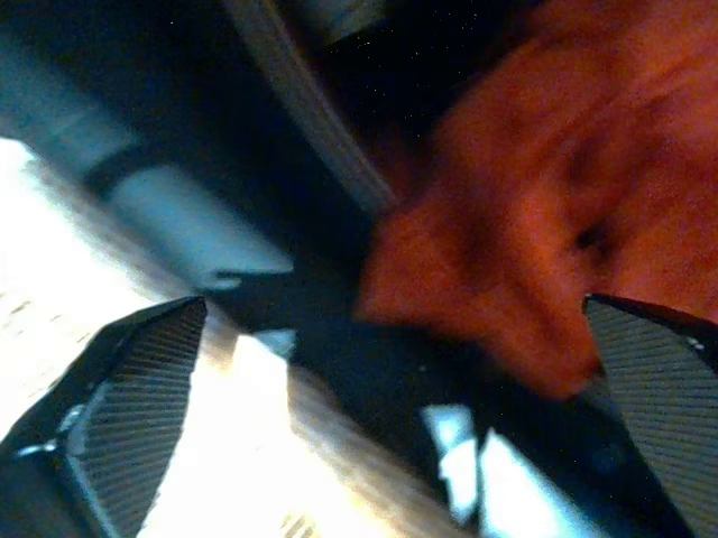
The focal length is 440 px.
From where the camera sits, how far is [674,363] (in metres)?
0.08

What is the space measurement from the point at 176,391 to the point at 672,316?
10.3 cm

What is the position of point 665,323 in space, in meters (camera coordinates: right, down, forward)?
(0.062, 0.011, 0.087)

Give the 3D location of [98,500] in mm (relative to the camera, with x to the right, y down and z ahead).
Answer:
(-35, 32, 59)

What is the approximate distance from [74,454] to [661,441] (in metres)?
0.10

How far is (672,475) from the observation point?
0.280ft

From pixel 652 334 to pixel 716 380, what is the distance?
16 millimetres

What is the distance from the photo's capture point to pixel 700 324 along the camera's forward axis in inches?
3.36

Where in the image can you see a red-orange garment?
(539, 202)

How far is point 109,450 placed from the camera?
0.06 metres

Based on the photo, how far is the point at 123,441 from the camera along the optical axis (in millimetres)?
67

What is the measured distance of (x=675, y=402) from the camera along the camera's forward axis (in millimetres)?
84

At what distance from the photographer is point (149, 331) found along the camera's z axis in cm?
7.7

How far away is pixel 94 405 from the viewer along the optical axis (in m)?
0.06
